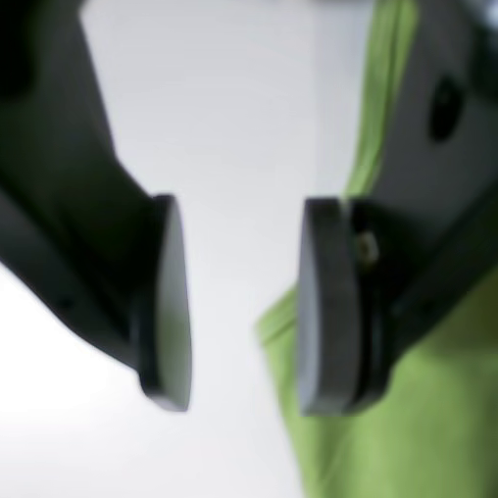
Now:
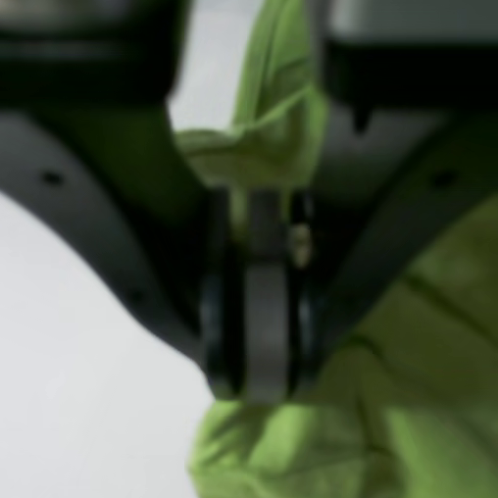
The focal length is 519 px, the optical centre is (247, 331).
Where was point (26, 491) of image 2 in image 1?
out of view
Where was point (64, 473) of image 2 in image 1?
out of view
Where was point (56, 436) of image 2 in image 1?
out of view
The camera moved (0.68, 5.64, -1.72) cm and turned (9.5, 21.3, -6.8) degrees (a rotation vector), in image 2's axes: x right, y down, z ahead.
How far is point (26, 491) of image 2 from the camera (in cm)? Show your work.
In image 1: out of view, so can't triangulate
Depth ≈ 18.0 cm
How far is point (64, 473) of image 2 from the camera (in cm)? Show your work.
In image 1: out of view, so can't triangulate
Depth ≈ 18.2 cm
